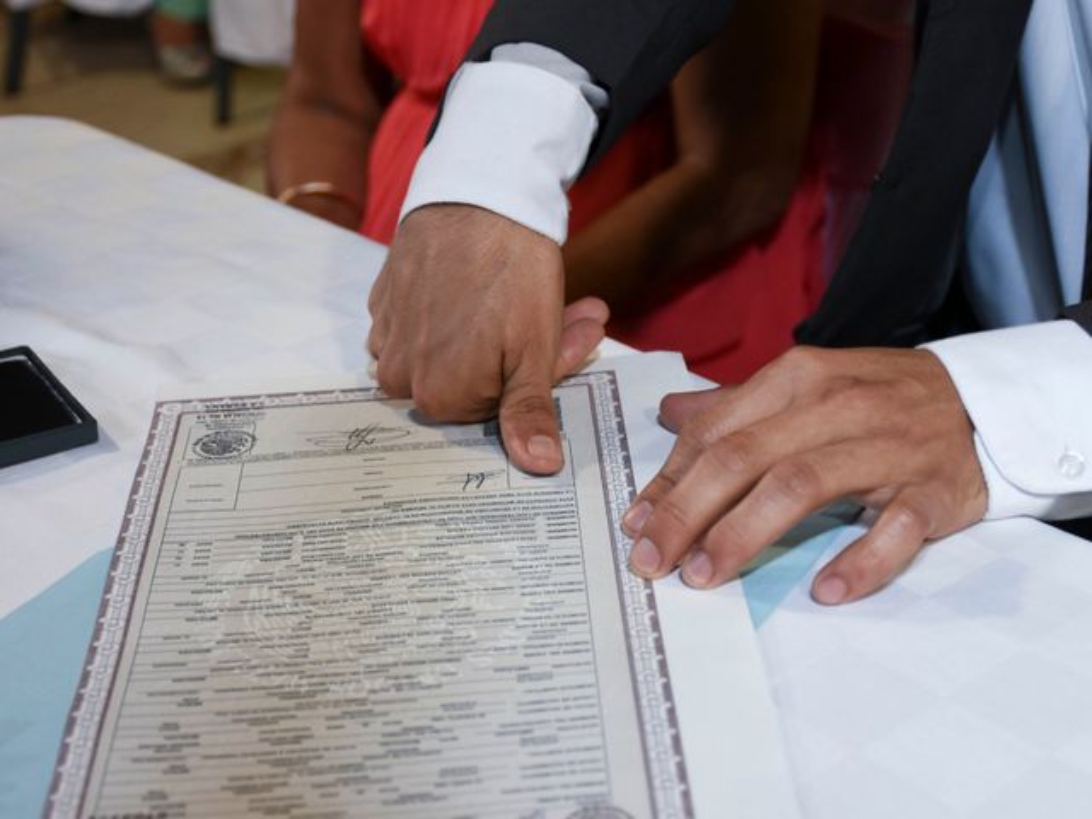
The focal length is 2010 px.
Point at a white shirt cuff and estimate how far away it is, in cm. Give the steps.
Position in the image: (507, 145)
Edge pixels: (403, 203), (587, 104)
Size in pixels = sqrt((587 - 403)**2 + (203 - 104)**2) = 209 px
Actual size ~ 9.5 cm
Depth = focal length * actual size / size in pixels = 2010 * 9.5 / 209 = 91.4 cm
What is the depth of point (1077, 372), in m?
0.796
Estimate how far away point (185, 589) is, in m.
0.740
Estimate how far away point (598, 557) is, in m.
0.745
